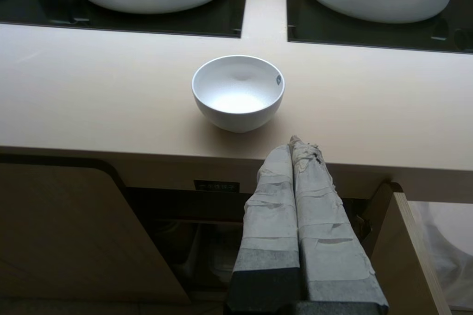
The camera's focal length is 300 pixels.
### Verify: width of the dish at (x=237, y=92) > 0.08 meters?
Yep.

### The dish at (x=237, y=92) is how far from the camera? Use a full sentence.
The distance between the camera and the dish at (x=237, y=92) comes out to 0.423 meters.

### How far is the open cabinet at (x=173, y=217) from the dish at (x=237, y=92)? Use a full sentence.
The straight-line distance between the open cabinet at (x=173, y=217) and the dish at (x=237, y=92) is 0.519 meters.

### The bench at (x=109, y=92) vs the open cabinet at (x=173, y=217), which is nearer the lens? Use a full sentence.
The bench at (x=109, y=92) and the open cabinet at (x=173, y=217) differ in depth, and the closer of them is the bench.

